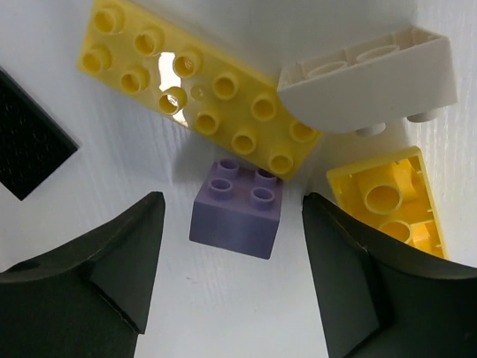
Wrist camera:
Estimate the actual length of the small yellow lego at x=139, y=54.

In the real world, the longest dimension of the small yellow lego at x=139, y=54 is about 9.4 centimetres.

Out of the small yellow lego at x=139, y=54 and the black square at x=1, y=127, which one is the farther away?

From the camera's viewpoint, the farther of the small yellow lego at x=139, y=54 and the black square at x=1, y=127 is the black square.

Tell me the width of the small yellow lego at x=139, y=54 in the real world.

Measured across, the small yellow lego at x=139, y=54 comes to 3.2 centimetres.

